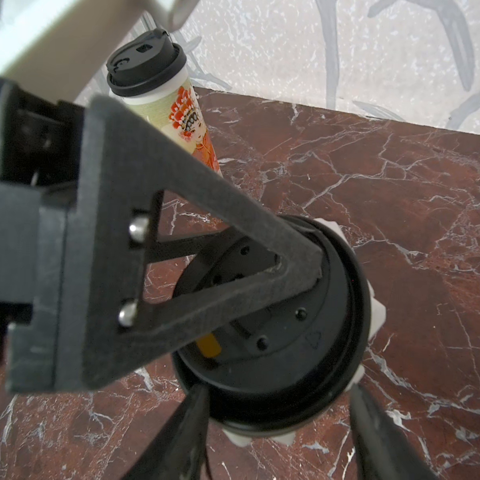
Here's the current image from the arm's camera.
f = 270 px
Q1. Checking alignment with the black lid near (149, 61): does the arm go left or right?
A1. Should be left.

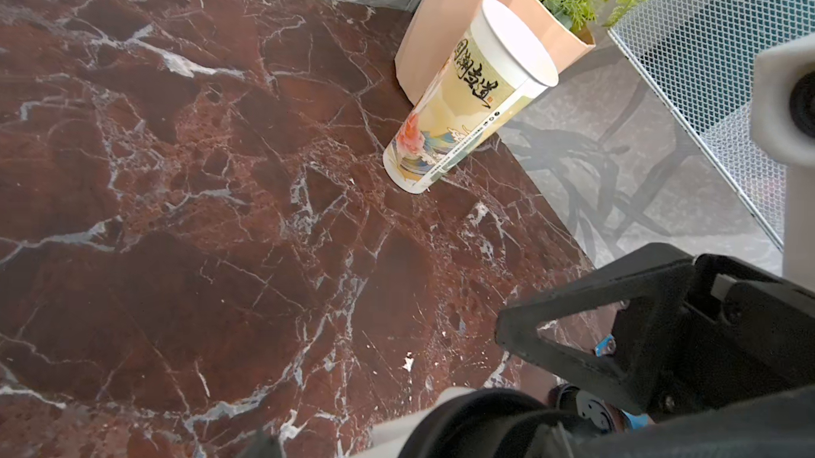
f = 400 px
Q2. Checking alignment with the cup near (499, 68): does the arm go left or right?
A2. Should be right.

